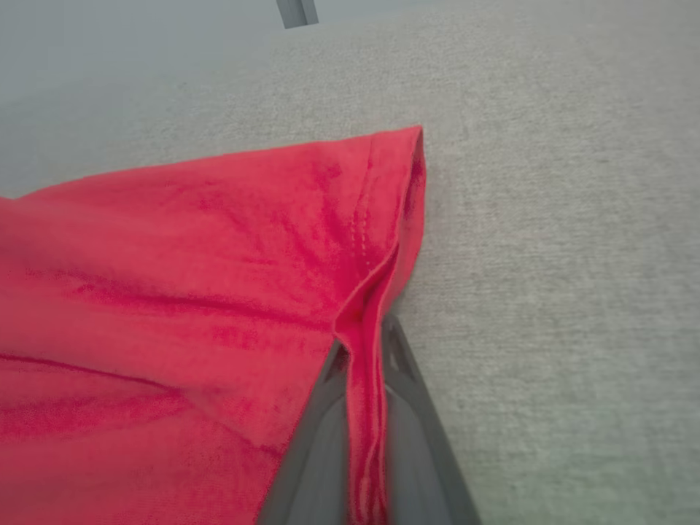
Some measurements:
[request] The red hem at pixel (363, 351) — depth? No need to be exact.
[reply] 8 cm
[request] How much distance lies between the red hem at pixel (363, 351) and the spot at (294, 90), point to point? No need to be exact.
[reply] 17 cm
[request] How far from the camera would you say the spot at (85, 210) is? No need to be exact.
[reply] 14 cm
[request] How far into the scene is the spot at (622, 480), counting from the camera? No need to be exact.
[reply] 7 cm
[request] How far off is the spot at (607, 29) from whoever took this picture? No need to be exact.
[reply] 19 cm
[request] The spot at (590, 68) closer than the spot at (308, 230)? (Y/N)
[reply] N
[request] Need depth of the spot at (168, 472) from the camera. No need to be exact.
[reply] 8 cm
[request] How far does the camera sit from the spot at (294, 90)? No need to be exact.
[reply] 20 cm
